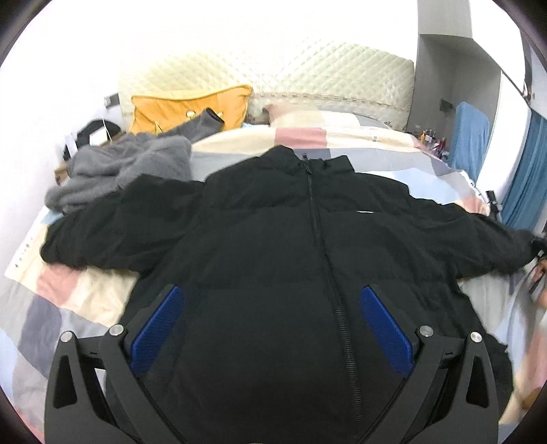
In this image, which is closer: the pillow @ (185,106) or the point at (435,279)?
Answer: The point at (435,279).
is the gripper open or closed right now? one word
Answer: Open
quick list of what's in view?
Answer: A bed with a padded headboard, pillows, patterned bedding, a black zip-up garment, a bunched grey cloth, blue curtains and the gripper fingers.
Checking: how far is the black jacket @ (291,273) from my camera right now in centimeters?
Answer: 25.4 cm.
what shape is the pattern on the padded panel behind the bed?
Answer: diamond-shaped quilting
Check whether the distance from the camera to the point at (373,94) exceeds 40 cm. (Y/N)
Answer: Y.
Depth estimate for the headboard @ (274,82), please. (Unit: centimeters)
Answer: 88.0 cm.
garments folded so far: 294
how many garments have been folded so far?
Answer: 294 garments
